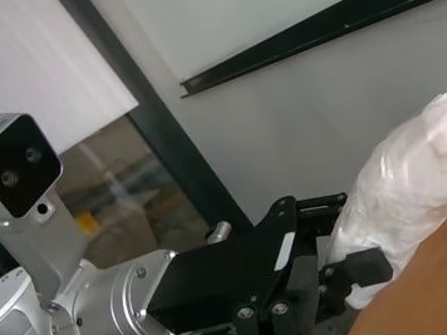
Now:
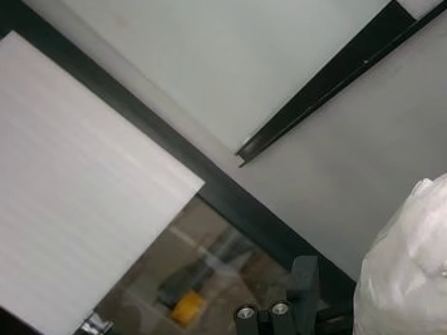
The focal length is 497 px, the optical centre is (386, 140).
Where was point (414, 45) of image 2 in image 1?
[398, 23]
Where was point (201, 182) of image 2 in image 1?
[135, 103]
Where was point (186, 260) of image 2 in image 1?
[89, 181]
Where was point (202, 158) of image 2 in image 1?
[142, 80]
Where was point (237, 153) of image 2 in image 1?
[182, 84]
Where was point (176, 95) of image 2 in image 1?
[135, 8]
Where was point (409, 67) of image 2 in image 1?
[387, 42]
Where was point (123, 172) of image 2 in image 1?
[54, 70]
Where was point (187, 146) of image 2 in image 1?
[130, 63]
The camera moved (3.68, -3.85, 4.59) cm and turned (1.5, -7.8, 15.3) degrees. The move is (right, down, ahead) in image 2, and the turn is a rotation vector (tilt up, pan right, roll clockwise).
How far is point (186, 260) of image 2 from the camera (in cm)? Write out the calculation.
In image 1: (89, 181)
Lens distortion: small
Without the rotation = (89, 181) rotated by (-1.5, 7.8, -15.3) degrees = (194, 255)
Disparity in x = 194 - 186 = 8 px, too small to triangulate
Depth ≈ 395.5 cm
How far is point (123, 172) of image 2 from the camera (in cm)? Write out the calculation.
In image 1: (54, 70)
Lens distortion: too large to triangulate
Depth ≈ 204.7 cm
